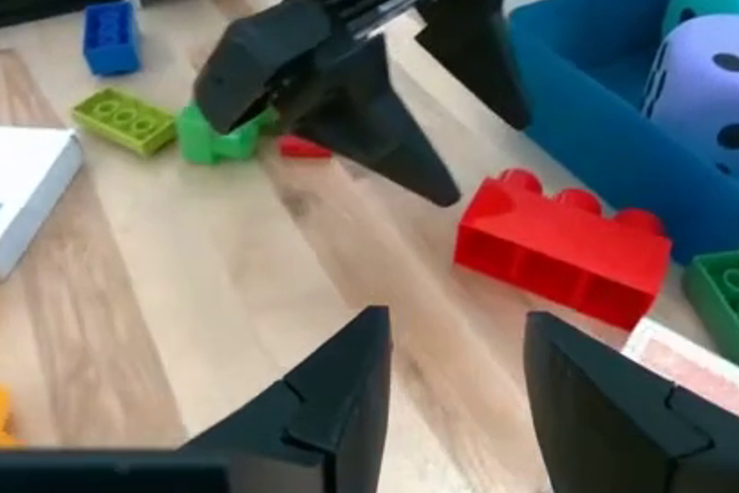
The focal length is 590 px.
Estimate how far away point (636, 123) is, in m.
0.290
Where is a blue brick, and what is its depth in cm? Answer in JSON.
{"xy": [111, 27], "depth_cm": 41.7}
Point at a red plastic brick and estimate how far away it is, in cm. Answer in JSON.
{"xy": [586, 259], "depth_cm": 27.3}
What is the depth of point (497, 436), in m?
0.246
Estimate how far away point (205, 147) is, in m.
0.343
